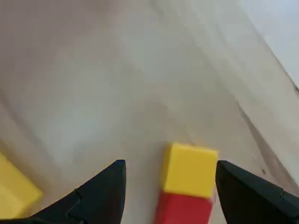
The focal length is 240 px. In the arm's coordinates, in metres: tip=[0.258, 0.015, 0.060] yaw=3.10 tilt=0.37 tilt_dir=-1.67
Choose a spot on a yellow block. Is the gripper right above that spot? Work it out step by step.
Yellow block: at (190, 170)
Where the gripper would land: (168, 160)
Error right in the image ≈ 0.014 m
Error up in the image ≈ -0.006 m
Image right, in the arm's axes = (cos(yaw), sin(yaw)) = (cos(3.10), sin(3.10)) = (-0.999, 0.042)
Image up, in the arm's axes = (-sin(yaw), cos(yaw)) = (-0.042, -0.999)
Move = error right × image right + error up × image up = 0.014 × (-0.999, 0.042) + (-0.006) × (-0.042, -0.999) = (-0.014, 0.007) m
New position = tip + move = (0.258, 0.015) + (-0.014, 0.007) = (0.244, 0.022) m
Length of the move = √((-0.014)² + 0.007²) = 0.016 m
Lined up (within 0.02 m)? 0.016 < 0.02, so yes
